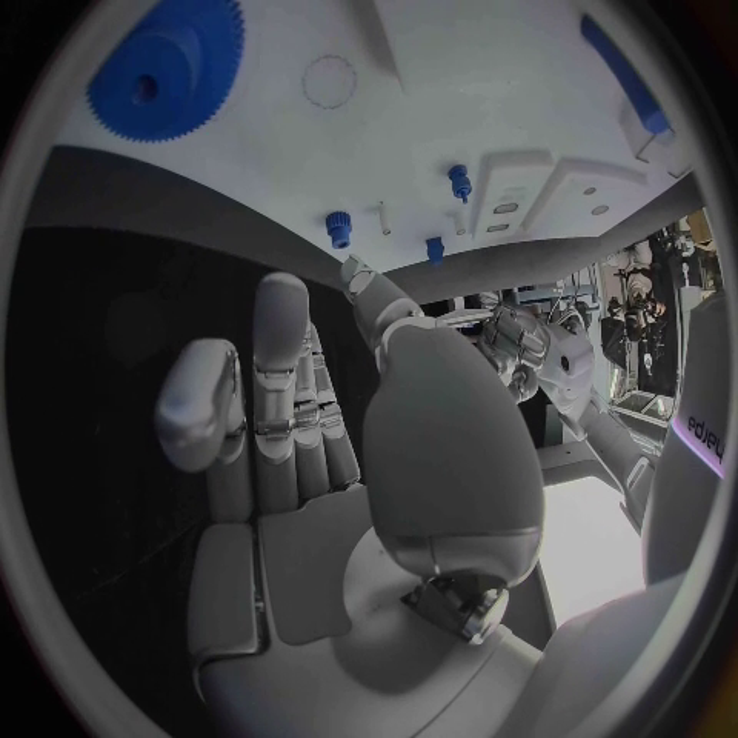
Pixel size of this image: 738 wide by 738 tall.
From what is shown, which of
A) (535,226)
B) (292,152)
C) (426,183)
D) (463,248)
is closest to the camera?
(292,152)

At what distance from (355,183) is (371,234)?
75 mm

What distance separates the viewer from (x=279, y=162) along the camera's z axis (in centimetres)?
8.9

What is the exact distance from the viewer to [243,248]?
6.98 inches

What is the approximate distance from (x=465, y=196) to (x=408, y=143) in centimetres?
5.0

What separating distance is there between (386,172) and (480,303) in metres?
1.733

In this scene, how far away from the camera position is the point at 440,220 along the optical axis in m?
0.177

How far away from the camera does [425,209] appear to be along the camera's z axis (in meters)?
0.160

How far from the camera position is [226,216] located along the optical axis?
127 mm

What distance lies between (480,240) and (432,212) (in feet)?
0.288

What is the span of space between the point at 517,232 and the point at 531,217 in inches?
1.68

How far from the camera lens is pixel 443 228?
0.626ft

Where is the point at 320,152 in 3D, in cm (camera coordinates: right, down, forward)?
(-2.4, -9.7, 9.1)

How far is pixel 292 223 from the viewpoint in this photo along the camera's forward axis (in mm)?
151

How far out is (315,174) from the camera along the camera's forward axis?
106 millimetres

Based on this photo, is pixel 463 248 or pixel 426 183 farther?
pixel 463 248

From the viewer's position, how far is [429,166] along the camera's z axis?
110mm

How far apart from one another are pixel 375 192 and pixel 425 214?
0.193 ft

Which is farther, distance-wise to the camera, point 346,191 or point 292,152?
point 346,191

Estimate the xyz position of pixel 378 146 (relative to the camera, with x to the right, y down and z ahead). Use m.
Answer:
(0.009, -0.102, 0.093)

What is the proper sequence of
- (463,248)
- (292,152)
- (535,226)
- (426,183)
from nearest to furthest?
(292,152) → (426,183) → (535,226) → (463,248)

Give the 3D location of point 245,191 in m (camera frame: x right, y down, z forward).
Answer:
(-0.075, -0.091, 0.101)
